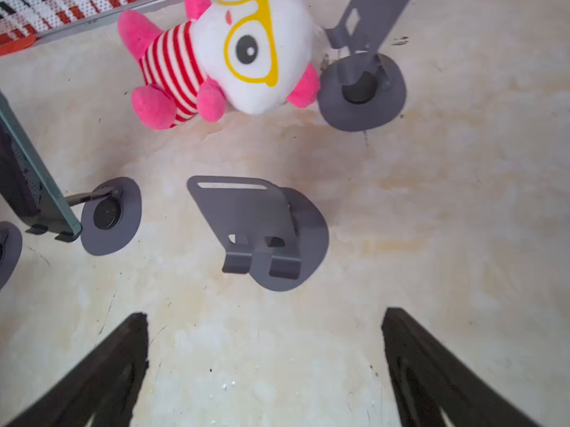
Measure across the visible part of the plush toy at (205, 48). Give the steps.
Real span ≈ 17.9 cm
Opposite edges: (137, 59), (313, 32)
Span in pixels = √((313 − 137)² + (59 − 32)²) = 178 px
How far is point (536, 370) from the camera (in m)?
0.176
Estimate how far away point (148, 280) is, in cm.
27.2
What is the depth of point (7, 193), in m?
0.238
